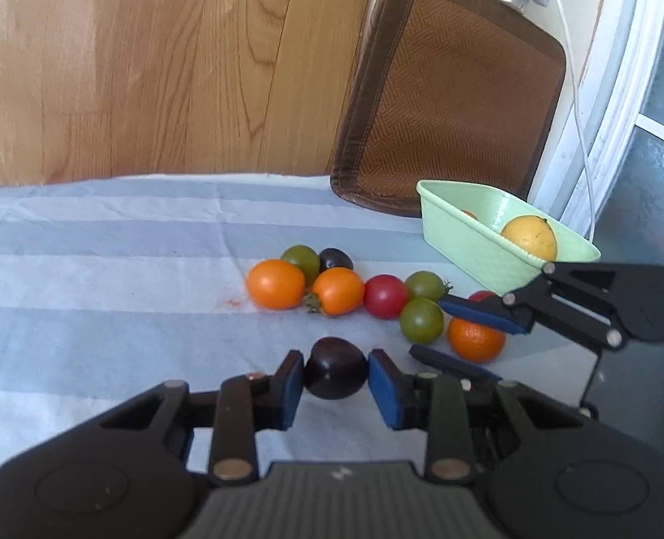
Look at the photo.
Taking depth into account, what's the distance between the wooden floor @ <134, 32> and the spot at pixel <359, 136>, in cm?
Roughly 29.7 centimeters
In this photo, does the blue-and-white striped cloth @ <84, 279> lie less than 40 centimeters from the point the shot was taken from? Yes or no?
Yes
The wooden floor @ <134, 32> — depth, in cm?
Roughly 28.5 centimeters
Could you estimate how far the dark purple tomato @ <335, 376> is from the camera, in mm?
Roughly 142 millimeters
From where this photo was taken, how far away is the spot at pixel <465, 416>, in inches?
Roughly 3.1 inches
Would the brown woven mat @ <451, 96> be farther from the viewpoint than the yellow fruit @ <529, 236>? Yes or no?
Yes
